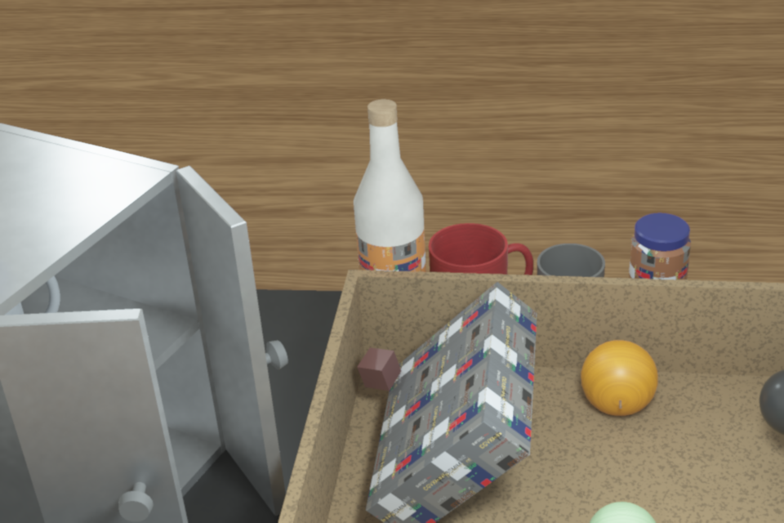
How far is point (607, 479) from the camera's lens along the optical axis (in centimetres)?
119.3

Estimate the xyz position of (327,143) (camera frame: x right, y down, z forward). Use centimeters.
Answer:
(-18.1, -33.2, 335.5)

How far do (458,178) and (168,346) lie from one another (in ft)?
6.855

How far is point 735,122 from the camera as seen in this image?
3.326 m

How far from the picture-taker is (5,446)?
38.66 inches

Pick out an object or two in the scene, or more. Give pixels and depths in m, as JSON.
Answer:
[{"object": "box", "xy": [457, 412], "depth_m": 1.094}]

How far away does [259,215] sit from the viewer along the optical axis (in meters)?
3.058

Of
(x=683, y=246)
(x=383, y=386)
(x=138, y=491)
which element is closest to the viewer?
(x=138, y=491)

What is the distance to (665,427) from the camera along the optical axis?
1.250 m

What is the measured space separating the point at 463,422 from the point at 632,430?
261mm

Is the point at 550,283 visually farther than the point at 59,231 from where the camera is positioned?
Yes

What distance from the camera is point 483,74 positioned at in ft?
12.018

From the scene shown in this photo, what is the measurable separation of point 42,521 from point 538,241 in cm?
200.0

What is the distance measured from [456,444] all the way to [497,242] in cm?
38.3

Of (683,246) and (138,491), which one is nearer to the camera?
(138,491)

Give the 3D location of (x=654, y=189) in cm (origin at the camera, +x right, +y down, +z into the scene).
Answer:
(67.4, -18.3, 305.7)

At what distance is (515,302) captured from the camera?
3.970 feet

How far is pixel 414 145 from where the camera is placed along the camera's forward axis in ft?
10.880
